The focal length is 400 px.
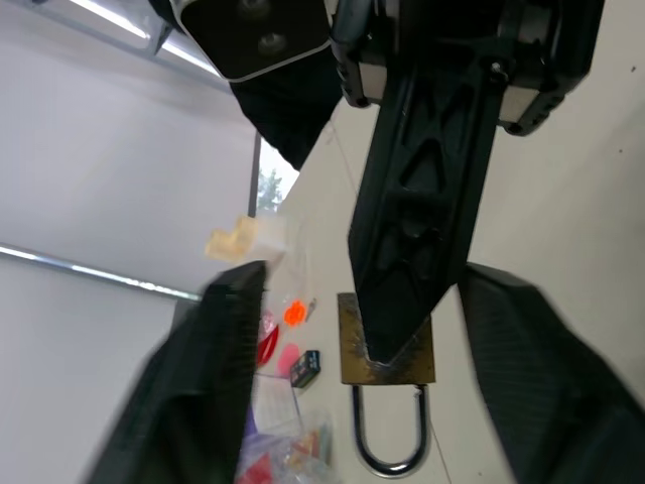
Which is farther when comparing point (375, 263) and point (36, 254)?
point (36, 254)

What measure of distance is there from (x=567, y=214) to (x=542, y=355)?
0.194 metres

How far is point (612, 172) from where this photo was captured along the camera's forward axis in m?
0.210

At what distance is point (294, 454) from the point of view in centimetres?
34.9

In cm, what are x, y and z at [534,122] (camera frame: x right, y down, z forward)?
(5.5, -3.2, 10.3)

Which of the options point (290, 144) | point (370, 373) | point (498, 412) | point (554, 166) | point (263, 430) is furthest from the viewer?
point (290, 144)

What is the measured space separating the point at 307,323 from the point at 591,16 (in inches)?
17.40

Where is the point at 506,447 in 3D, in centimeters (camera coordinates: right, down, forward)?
(3.4, 3.8, 7.4)

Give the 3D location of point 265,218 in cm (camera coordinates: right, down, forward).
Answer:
(-9.9, -4.6, 69.1)

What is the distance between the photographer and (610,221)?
203 millimetres

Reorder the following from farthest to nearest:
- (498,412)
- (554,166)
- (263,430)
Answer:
(263,430), (554,166), (498,412)

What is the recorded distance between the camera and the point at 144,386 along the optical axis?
63 mm

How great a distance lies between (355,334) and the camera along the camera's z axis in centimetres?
10.1

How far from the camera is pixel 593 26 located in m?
0.081

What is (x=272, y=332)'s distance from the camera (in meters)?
0.579

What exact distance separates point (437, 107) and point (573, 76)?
0.095 ft

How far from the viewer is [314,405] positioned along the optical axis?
1.354ft

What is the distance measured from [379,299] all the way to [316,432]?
1.052ft

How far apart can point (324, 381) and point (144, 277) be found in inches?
26.65

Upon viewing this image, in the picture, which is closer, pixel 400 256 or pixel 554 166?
pixel 400 256

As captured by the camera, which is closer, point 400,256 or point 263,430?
point 400,256

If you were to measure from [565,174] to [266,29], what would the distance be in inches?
7.85

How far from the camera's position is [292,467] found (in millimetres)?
335
